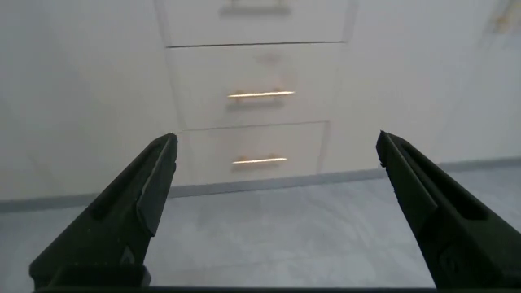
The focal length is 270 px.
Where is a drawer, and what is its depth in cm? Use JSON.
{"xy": [216, 72], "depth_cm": 62.6}
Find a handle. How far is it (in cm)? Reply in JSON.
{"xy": [242, 161], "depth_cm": 81.5}
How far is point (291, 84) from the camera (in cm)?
67.8
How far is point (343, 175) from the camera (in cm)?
97.8
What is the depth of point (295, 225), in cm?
85.9
